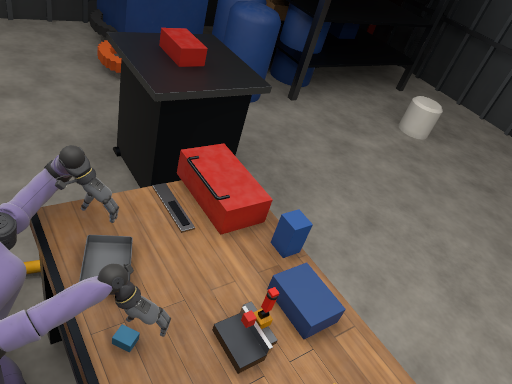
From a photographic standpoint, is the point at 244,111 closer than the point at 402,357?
No

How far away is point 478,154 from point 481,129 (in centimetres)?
83.0

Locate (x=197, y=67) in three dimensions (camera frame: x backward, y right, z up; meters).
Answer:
(-2.660, -0.373, 0.794)

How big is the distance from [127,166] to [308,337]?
220.2 centimetres

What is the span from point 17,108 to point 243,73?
1928 millimetres

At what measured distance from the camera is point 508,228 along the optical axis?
12.600ft

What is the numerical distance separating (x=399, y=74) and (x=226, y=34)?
3.416m

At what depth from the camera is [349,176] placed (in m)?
3.832

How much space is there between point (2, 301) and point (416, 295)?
8.343 feet

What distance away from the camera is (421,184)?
405.0 centimetres

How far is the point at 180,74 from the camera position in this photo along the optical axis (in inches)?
99.40

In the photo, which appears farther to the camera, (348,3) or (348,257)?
(348,3)

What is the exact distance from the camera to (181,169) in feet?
5.948

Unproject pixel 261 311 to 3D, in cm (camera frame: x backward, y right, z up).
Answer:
(-132.1, 1.7, -37.9)

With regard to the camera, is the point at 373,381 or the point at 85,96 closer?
the point at 373,381

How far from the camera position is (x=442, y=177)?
4.264m

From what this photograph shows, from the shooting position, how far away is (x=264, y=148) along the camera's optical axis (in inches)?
150.78

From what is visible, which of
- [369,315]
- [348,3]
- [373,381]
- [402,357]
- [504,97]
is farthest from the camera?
[504,97]

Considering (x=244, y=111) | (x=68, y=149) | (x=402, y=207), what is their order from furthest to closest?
(x=402, y=207)
(x=244, y=111)
(x=68, y=149)

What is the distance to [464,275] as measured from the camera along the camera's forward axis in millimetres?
3174

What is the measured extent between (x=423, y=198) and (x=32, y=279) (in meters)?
3.222

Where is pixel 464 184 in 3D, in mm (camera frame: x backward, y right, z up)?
(-4269, 2134, 77)

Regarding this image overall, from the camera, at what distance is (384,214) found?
3.516 m
